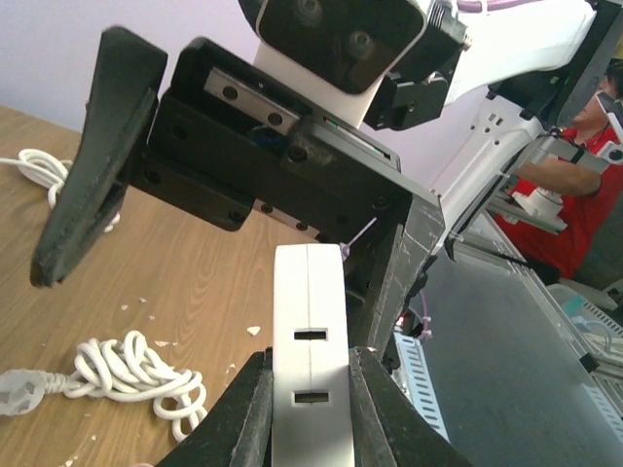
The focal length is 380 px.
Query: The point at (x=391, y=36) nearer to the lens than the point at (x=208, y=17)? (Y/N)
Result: Y
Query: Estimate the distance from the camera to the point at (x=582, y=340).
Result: 807 mm
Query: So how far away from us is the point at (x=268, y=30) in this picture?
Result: 118 mm
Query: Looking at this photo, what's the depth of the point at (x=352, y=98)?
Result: 156 mm
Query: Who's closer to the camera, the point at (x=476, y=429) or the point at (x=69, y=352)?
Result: the point at (x=69, y=352)
